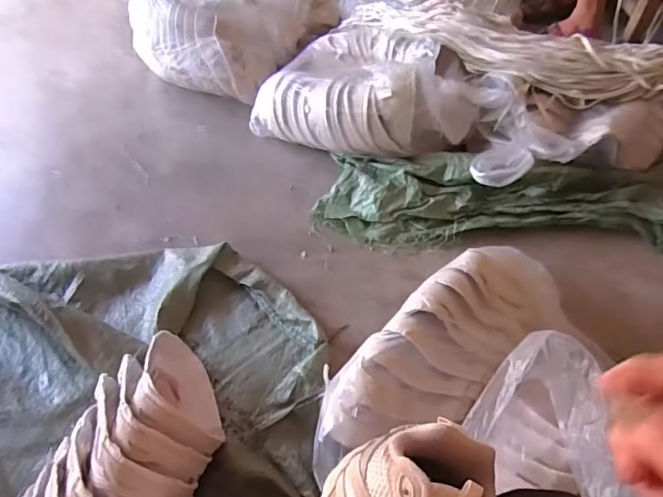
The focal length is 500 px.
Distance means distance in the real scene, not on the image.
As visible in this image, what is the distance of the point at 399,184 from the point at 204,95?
584mm

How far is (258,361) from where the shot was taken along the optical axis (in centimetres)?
83.3

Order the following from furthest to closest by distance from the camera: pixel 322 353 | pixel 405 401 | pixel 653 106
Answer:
pixel 653 106 → pixel 322 353 → pixel 405 401

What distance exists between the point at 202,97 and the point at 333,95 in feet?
1.382

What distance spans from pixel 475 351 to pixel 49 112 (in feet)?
3.690

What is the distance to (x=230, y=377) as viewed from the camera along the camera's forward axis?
2.673 feet

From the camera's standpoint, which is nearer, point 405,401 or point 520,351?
point 520,351

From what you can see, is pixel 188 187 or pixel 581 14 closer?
pixel 188 187

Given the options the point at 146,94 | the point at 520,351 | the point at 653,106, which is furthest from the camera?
the point at 146,94

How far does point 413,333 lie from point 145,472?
368mm

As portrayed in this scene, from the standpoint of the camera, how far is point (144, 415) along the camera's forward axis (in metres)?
0.622

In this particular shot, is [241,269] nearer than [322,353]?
No

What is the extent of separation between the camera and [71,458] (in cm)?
61.2

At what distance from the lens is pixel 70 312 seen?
77.5 centimetres

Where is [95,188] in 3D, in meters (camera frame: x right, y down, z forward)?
(-0.492, -0.126, 1.059)

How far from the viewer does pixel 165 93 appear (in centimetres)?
131.4

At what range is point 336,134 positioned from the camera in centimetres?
106.6

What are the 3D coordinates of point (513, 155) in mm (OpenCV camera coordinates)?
(374, -190, 1031)

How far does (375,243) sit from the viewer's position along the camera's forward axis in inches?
39.21

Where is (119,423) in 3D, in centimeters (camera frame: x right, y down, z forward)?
(-25.5, 21.1, 61.0)

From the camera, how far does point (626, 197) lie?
104.4cm

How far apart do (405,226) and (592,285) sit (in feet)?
1.222

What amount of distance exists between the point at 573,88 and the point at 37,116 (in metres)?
1.211
